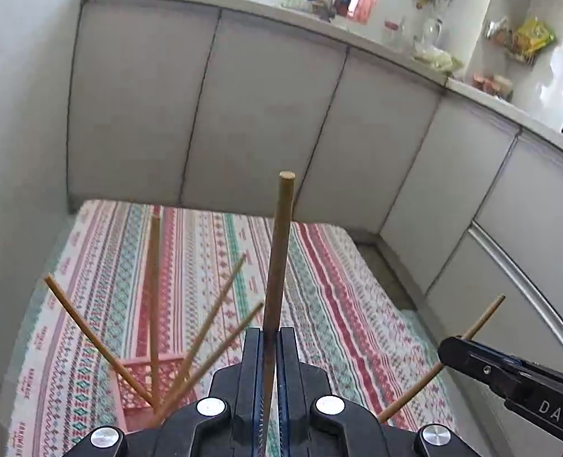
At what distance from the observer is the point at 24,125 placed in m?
0.578

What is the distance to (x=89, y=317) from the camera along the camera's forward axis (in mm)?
403

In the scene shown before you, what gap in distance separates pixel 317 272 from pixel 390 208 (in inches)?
32.41

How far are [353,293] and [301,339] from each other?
0.169m

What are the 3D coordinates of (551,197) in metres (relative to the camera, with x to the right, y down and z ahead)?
(0.695, -0.092, 0.683)

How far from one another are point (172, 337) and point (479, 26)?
1702 millimetres

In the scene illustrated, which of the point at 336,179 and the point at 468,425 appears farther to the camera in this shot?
the point at 336,179

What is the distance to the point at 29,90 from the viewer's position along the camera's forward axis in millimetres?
558

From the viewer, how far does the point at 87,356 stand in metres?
0.355

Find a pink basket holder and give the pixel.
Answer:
(135, 418)

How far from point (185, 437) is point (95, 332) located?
40.3 centimetres

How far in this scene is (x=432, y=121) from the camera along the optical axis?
1.153m

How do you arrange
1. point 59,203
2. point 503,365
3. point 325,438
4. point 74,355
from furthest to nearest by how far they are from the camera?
1. point 59,203
2. point 74,355
3. point 503,365
4. point 325,438

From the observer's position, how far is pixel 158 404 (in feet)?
0.887

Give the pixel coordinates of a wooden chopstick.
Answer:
(276, 276)

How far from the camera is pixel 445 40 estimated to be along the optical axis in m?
1.398

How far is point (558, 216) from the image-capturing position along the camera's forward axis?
25.88 inches

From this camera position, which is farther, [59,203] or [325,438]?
[59,203]

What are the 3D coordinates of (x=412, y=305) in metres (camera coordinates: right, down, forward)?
(0.492, 0.283, 1.202)
